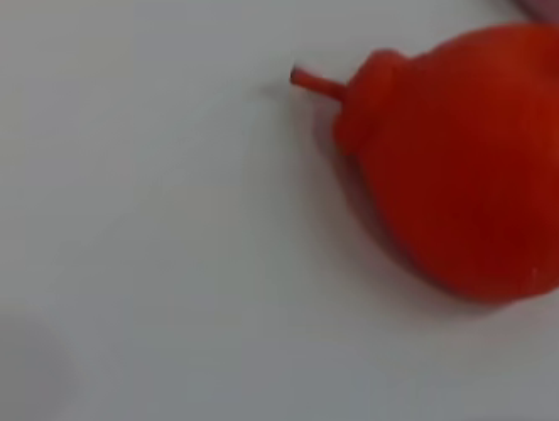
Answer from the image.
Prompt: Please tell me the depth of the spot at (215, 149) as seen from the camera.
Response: 31.7 cm.

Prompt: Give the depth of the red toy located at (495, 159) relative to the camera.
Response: 27.8 cm.

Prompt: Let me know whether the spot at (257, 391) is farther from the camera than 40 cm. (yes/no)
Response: No.

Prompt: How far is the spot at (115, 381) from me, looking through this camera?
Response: 26.7 cm.

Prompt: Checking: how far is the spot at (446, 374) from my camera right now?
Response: 30.0 cm.

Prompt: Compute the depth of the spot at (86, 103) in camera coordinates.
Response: 31.1 cm.

